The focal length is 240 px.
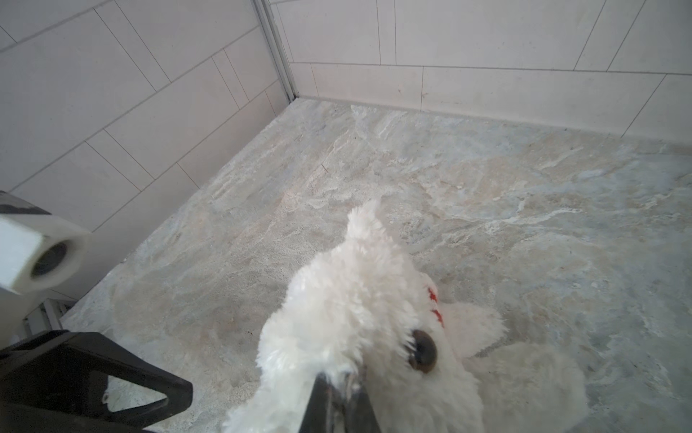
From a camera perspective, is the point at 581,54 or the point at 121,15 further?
the point at 121,15

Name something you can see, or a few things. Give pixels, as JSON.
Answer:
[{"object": "dark bead eye", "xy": [422, 350]}]

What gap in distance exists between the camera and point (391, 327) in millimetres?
96

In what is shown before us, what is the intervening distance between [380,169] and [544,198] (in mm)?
249

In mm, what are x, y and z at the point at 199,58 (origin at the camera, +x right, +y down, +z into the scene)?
(-304, -372, 554)

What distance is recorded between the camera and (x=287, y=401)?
98mm

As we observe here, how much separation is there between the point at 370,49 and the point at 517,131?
333 millimetres

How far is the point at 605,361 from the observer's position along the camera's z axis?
235 mm

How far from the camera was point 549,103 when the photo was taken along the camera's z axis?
41.4cm

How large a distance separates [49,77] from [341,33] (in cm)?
53.4

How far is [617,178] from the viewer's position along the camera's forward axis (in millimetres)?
335

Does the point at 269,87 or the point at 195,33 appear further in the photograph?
the point at 269,87

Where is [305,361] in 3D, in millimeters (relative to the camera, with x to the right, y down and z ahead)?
(-10, 46, 92)

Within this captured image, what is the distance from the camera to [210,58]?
0.569 meters

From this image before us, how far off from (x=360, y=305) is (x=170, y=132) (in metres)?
0.644

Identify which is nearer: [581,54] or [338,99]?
[581,54]

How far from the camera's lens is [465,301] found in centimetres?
29.6

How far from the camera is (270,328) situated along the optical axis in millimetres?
119
